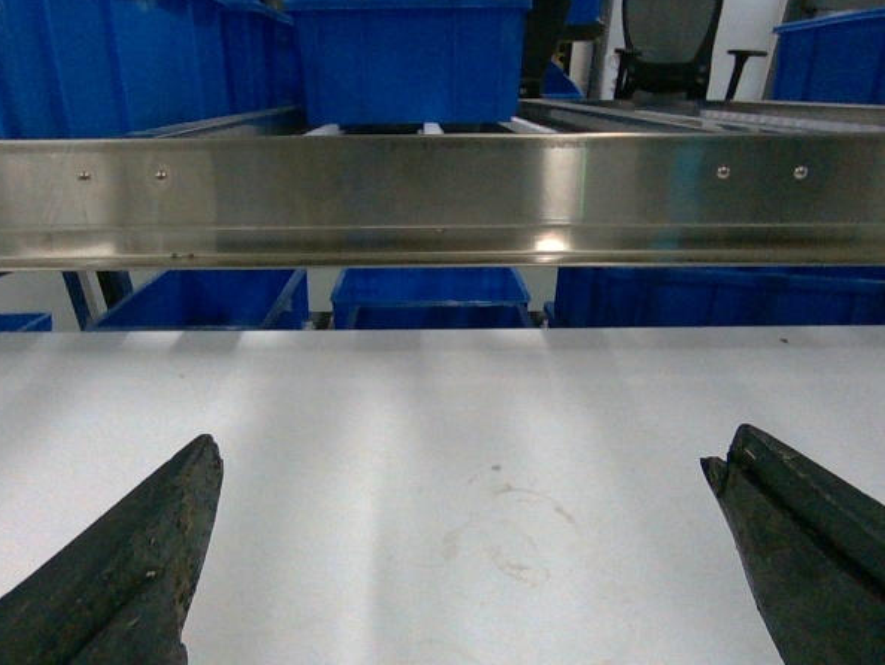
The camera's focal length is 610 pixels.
From this vantage point, how far off is the rail at pixel (408, 196)? Tell me briefly.
Answer:
Its depth is about 45.2 centimeters.
Relative to the gripper, is the rail at pixel (408, 196) on the left?
Answer:
Yes
